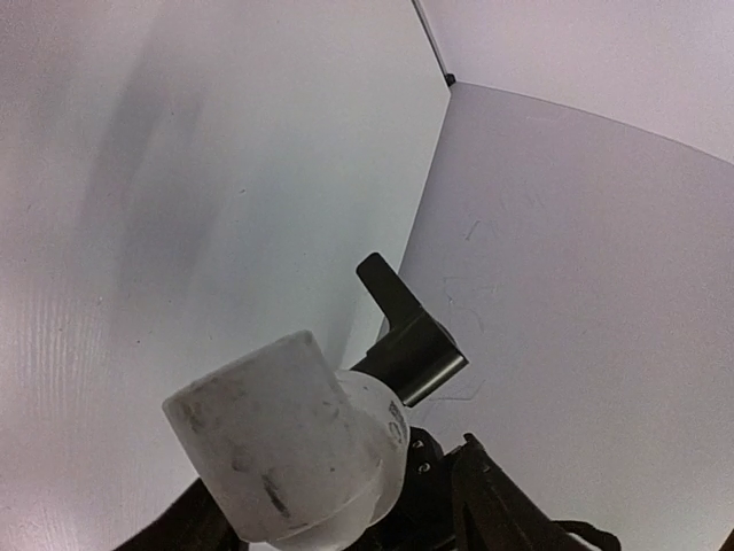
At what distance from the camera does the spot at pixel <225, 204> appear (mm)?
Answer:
Depth: 284 millimetres.
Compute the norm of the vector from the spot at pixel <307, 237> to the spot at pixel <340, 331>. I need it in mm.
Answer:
Roughly 205 millimetres in a straight line.
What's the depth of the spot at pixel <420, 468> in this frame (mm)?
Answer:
Roughly 176 millimetres.
